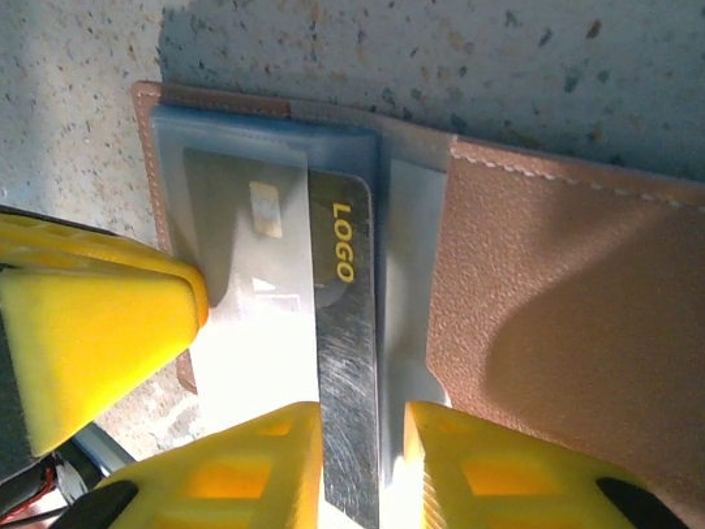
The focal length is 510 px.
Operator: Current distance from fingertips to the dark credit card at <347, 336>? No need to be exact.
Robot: ~19 millimeters.
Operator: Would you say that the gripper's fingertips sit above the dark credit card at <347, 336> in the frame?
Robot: No.
